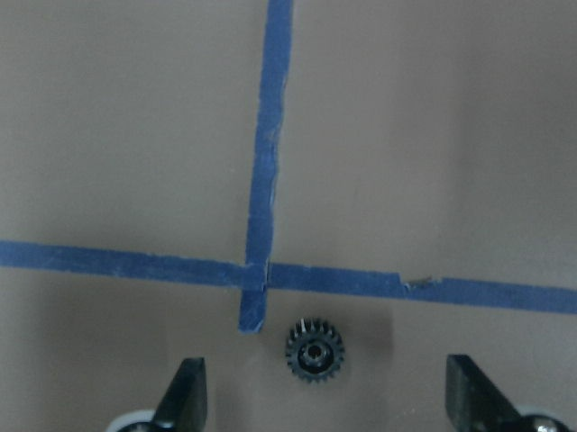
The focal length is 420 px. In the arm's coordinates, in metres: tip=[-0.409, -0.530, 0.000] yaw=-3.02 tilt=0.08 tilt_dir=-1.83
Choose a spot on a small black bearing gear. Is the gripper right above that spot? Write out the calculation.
Small black bearing gear: pixel (315, 350)
Where the gripper would land: (323, 366)
Error right in the picture: about -0.002 m
Error up in the picture: about 0.006 m
Picture right, in the arm's axes = (cos(yaw), sin(yaw)) = (cos(-3.02), sin(-3.02)) = (-0.993, -0.121)
Picture up, in the arm's axes = (-sin(yaw), cos(yaw)) = (0.121, -0.993)
Move = error right * picture right + error up * picture up = -0.002 * (-0.993, -0.121) + 0.006 * (0.121, -0.993) = (0.003, -0.006) m
Target = tip + move = (-0.409, -0.530) + (0.003, -0.006) = (-0.406, -0.536) m
Distance to move = sqrt(0.003^2 + (-0.006)^2) = 0.007 m
Lined up (within 0.02 m)? 0.007 < 0.02, so yes
